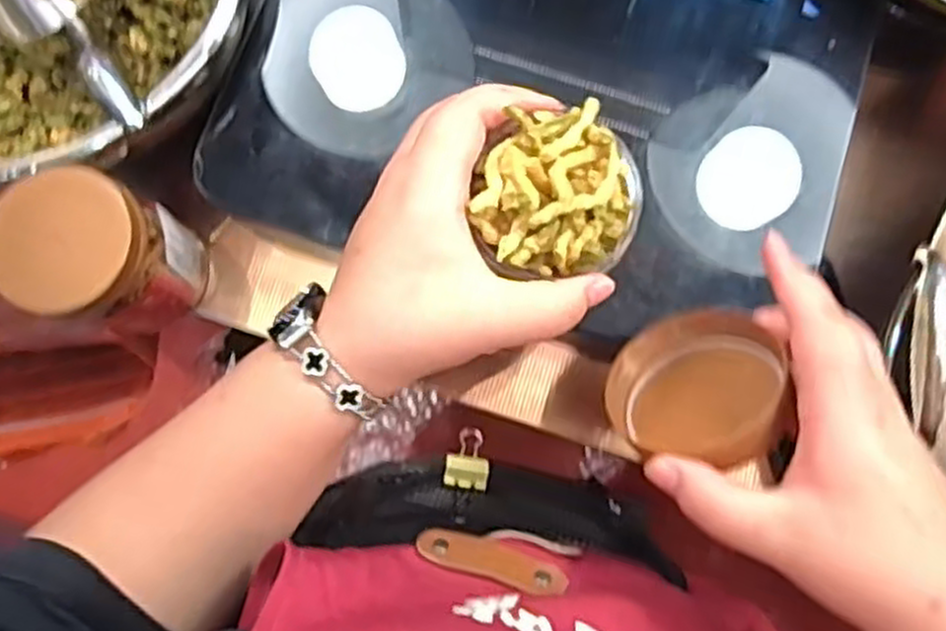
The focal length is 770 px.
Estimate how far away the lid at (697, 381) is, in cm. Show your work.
Endpoints: (604, 389), (789, 389)
Actual size ≈ 8.4 cm
Size in the image = 789 - 604 = 185 px
Depth = focal length * actual size / size in the image = 770 * 8.4 / 185 = 35.0 cm
